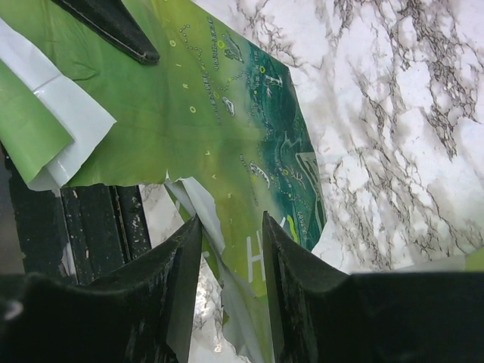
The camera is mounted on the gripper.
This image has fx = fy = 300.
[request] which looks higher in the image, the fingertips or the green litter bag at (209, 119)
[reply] The green litter bag at (209, 119).
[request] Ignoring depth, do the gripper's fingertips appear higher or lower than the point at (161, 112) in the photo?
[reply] Lower.
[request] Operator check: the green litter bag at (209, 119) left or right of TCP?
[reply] Left.
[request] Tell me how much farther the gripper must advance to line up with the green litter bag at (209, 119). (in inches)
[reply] 2.2 inches.
